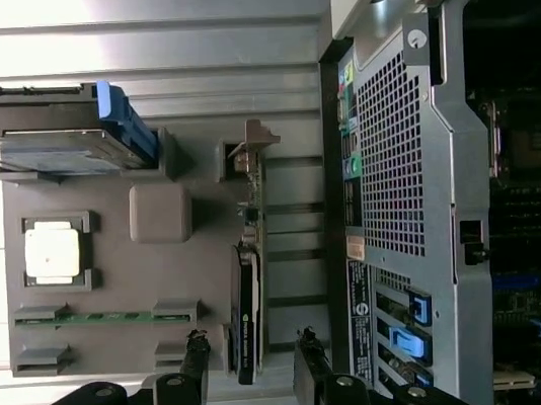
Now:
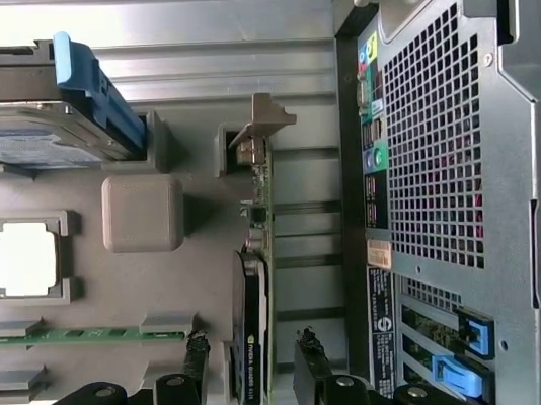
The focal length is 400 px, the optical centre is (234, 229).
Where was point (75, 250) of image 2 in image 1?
[95, 245]
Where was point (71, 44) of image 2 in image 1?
[110, 88]
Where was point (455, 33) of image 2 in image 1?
[405, 72]
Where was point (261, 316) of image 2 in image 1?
[254, 298]
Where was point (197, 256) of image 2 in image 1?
[200, 250]
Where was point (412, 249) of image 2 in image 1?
[379, 243]
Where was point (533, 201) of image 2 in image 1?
[452, 205]
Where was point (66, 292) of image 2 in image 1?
[88, 281]
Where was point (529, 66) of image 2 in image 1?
[452, 103]
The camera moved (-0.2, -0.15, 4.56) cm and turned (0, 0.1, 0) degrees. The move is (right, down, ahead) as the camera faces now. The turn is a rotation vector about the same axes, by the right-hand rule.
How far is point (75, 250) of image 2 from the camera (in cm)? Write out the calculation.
Match in image 1: (95, 245)
Lens distortion: small
Without the rotation = (95, 245) rotated by (0, -0.1, 0) degrees = (94, 245)
Shift in x = 94 − 75 = 19 px
Pixels from centre = 94 − 234 = -140 px
Depth = (focal length × move right − pixels from centre × move ahead) / shift = (400 × (-0.2) − (-140) × 4.56) / 19 = (-80 − (-638.4)) / 19 = 558.4 / 19 = 29.4 cm
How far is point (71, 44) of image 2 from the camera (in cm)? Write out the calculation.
Match in image 1: (110, 88)
Lens distortion: small
Without the rotation = (110, 88) rotated by (0, -0.1, 0) degrees = (109, 88)
Shift in y = 88 − 44 = 44 px
Pixels from centre = 88 − 229 = -141 px
Depth = (focal length × move down − pixels from centre × move ahead) / shift = (400 × (-0.15) − (-141) × 4.56) / 44 = (-60 − (-642.96)) / 44 = 582.96 / 44 = 13.2 cm
